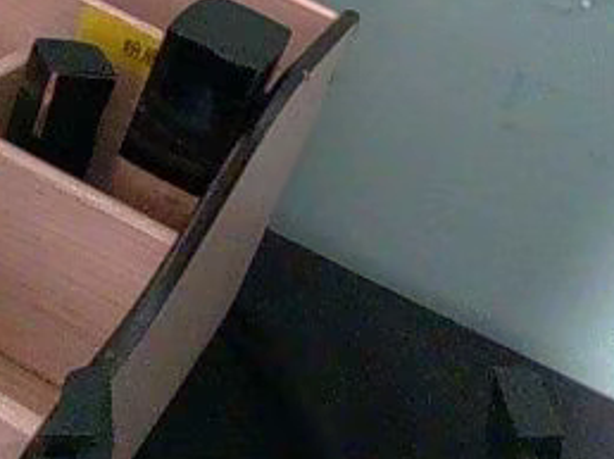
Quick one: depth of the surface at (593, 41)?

38.3 centimetres.

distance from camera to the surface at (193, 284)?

24.3 centimetres.

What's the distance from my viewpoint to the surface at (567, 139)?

40.6 centimetres.

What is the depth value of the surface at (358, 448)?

35.2 centimetres.

